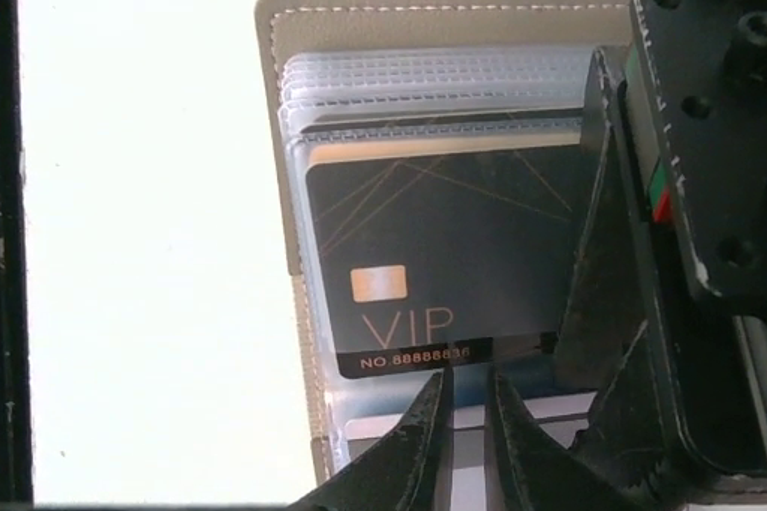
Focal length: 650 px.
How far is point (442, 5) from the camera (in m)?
0.131
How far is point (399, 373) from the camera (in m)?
0.143
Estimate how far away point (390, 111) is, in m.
0.126
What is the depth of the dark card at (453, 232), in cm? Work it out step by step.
Physical size ≈ 4.5 cm
Edge pixels: (445, 152), (466, 361)
Apparent size = sqrt((466 - 445)^2 + (361 - 152)^2) = 210 px
Depth = focal length * physical size / apparent size = 650 * 4.5 / 210 = 13.9 cm
